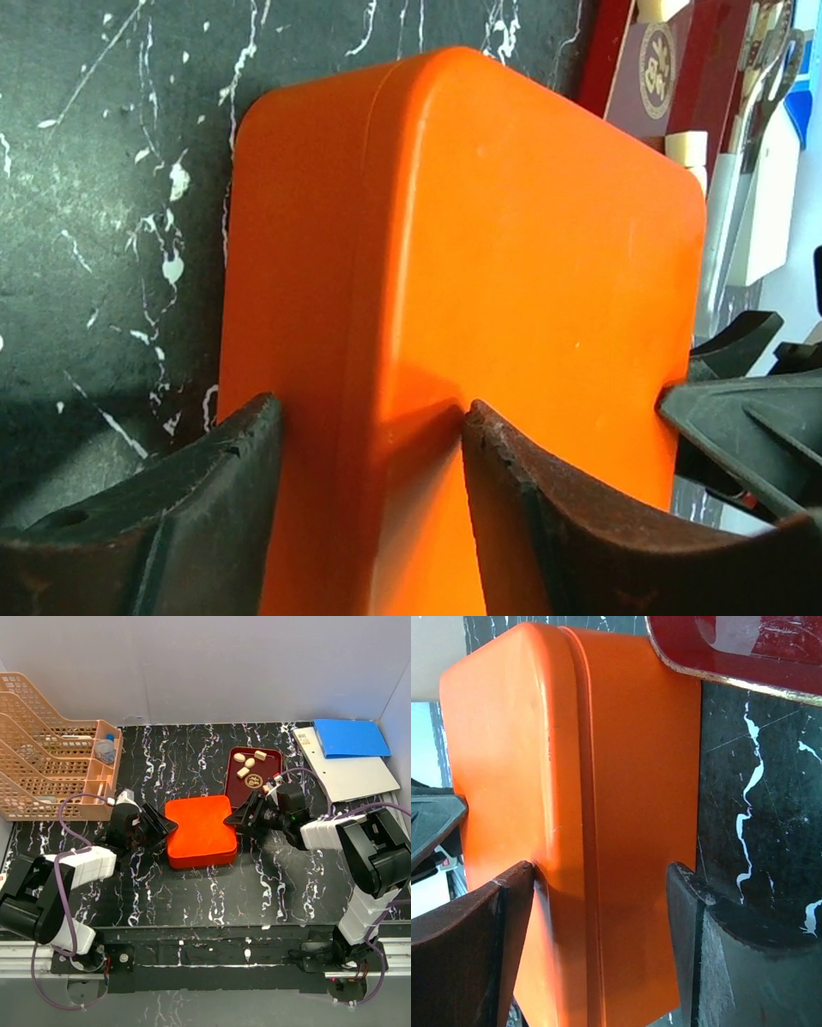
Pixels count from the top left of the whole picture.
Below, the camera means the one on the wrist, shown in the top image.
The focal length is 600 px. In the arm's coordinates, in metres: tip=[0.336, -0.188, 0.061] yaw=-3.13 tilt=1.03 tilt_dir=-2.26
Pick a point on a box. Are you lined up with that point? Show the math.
Box: pixel (469, 250)
Going straight down, the gripper lands at: (369, 409)
Error right in the picture ≈ 0.012 m
Error up in the picture ≈ 0.039 m
Picture right, in the arm's axes = (cos(yaw), sin(yaw)) = (cos(-3.13), sin(-3.13)) = (-1.000, -0.012)
Picture up, in the arm's axes = (-sin(yaw), cos(yaw)) = (0.012, -1.000)
Move = error right · picture right + error up · picture up = 0.012 · (-1.000, -0.012) + 0.039 · (0.012, -1.000) = (-0.012, -0.039) m
Goal = tip + move = (0.336, -0.188) + (-0.012, -0.039) = (0.324, -0.227) m
Distance to move = √((-0.012)² + (-0.039)²) = 0.041 m
Lined up (within 0.02 m)? 0.041 ≥ 0.02, so no
